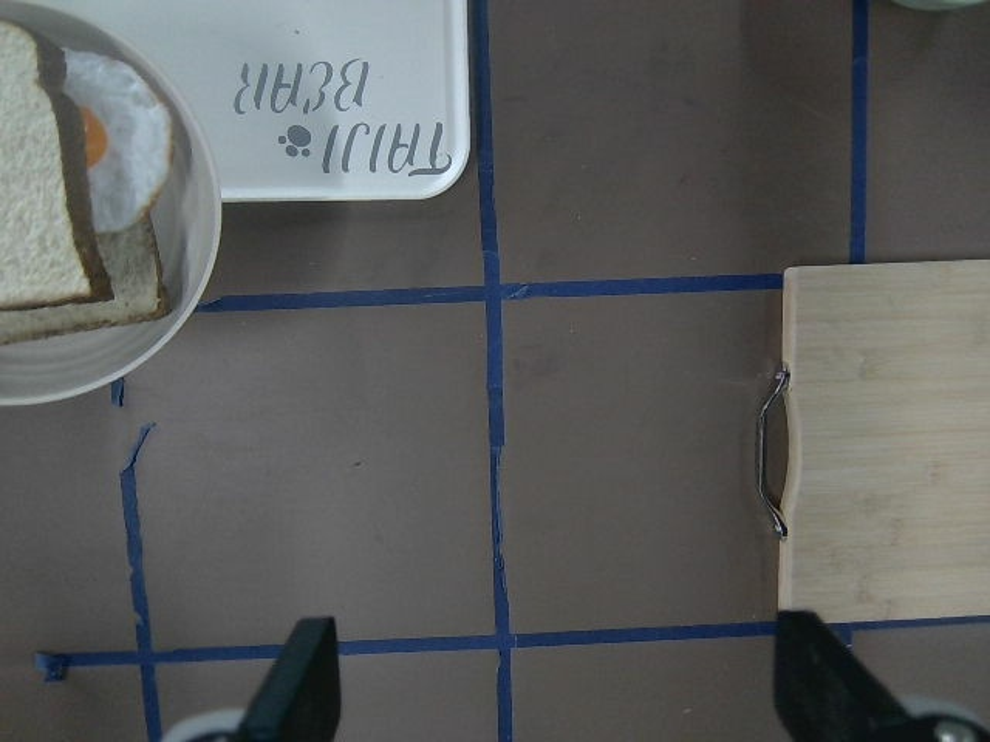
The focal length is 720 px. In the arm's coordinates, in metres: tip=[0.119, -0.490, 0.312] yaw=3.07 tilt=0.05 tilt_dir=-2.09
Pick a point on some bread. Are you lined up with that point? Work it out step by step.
Bread: pixel (50, 255)
Spot straight below the gripper: (507, 427)
Offset right in the picture ≈ -0.191 m
Offset up in the picture ≈ 0.101 m
Picture right, in the arm's axes = (cos(yaw), sin(yaw)) = (cos(3.07), sin(3.07)) = (-0.997, 0.072)
Picture up, in the arm's axes = (-sin(yaw), cos(yaw)) = (-0.072, -0.997)
Move = offset right × picture right + offset up × picture up = -0.191 × (-0.997, 0.072) + 0.101 × (-0.072, -0.997) = (0.183, -0.114) m
New position = tip + move = (0.119, -0.490) + (0.183, -0.114) = (0.302, -0.604) m
Length of the move = √(0.183² + (-0.114)²) = 0.216 m
Lined up (within 0.02 m)? 0.216 ≥ 0.02, so no
